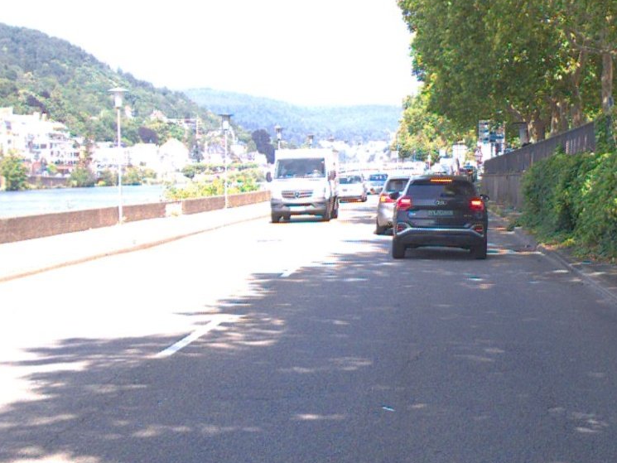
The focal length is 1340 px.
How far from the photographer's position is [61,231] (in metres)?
35.8

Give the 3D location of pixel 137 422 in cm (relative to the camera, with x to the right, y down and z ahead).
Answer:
(-104, 112, 847)

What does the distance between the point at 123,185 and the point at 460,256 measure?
19232mm

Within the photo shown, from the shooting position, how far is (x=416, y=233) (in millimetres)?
24274

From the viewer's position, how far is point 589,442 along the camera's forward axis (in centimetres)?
779

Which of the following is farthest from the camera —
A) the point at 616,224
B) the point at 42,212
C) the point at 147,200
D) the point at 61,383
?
the point at 147,200

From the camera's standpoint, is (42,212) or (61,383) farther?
(42,212)

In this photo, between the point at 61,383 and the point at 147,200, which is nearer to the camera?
the point at 61,383

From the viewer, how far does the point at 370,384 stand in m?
10.0

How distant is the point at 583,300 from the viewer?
1613cm

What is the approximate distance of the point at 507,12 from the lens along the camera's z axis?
127 ft

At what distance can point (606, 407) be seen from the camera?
8937 mm

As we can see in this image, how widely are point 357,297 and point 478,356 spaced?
552cm

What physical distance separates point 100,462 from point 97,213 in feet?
107

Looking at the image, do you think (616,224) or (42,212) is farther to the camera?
(42,212)

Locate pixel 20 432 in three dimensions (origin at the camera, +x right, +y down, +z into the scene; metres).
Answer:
(-1.69, 1.13, 8.21)

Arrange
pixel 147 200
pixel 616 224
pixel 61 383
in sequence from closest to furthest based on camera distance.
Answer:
pixel 61 383 < pixel 616 224 < pixel 147 200

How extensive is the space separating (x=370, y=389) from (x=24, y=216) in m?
24.1

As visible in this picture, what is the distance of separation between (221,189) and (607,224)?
4925cm

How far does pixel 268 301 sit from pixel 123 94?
26569 millimetres

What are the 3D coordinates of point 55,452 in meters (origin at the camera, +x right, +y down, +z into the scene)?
(-1.37, 1.15, 7.54)

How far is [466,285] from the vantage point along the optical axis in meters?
18.6

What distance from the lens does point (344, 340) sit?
12481 millimetres
